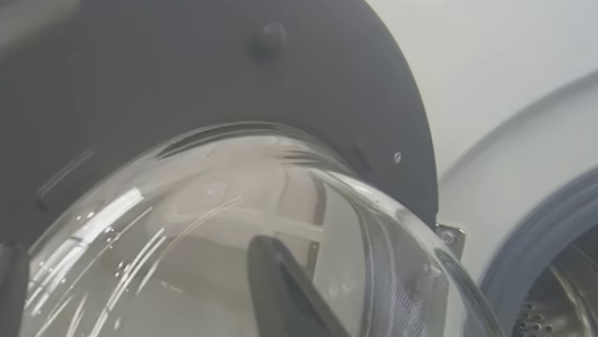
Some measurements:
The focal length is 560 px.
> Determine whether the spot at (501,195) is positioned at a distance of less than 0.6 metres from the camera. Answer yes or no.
Yes
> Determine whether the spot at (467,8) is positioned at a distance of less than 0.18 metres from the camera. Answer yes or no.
No
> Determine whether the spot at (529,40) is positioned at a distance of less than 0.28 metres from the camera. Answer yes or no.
No
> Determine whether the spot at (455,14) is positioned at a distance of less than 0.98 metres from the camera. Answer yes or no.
Yes
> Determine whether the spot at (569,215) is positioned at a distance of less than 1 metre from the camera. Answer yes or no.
Yes
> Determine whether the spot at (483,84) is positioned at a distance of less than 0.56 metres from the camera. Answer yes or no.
Yes
